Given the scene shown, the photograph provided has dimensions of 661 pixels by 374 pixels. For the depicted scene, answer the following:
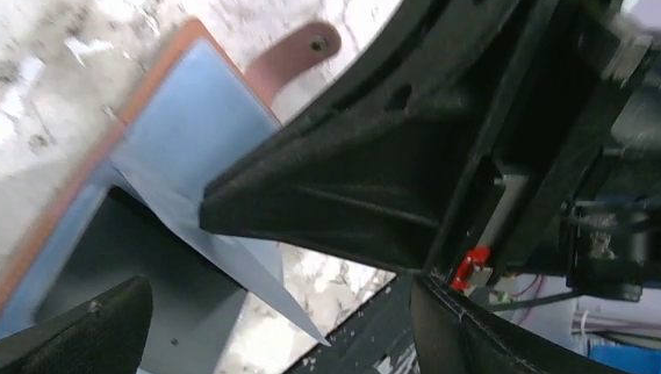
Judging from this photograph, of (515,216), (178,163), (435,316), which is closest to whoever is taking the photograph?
(435,316)

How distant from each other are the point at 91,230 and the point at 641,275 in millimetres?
394

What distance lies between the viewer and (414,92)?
13.5 centimetres

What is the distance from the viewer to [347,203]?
0.541ft

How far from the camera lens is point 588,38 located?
11.8 centimetres

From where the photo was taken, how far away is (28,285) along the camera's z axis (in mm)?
163

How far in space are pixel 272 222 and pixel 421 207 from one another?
0.050m

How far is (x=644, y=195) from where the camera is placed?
15.9cm

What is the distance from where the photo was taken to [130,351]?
0.124m

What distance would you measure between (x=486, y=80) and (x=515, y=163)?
26 millimetres

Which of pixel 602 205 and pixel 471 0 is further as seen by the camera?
pixel 602 205

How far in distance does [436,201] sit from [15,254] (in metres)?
0.139

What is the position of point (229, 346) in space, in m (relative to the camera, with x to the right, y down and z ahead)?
(-0.048, 0.076, 0.233)

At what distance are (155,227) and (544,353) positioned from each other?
15.3cm

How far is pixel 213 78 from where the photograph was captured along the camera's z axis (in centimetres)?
21.7

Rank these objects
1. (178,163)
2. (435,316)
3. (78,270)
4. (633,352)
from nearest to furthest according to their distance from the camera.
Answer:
1. (435,316)
2. (78,270)
3. (178,163)
4. (633,352)

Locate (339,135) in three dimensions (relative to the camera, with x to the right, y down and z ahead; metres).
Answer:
(0.002, -0.015, 0.149)

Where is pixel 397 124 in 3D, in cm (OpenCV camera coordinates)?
(1.8, -1.7, 14.0)

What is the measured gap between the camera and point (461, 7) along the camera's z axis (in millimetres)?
130

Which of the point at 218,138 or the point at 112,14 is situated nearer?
the point at 112,14

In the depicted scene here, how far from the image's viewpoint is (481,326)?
10.0 centimetres

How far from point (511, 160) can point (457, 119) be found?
0.021 metres

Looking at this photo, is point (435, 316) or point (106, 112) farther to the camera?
point (106, 112)
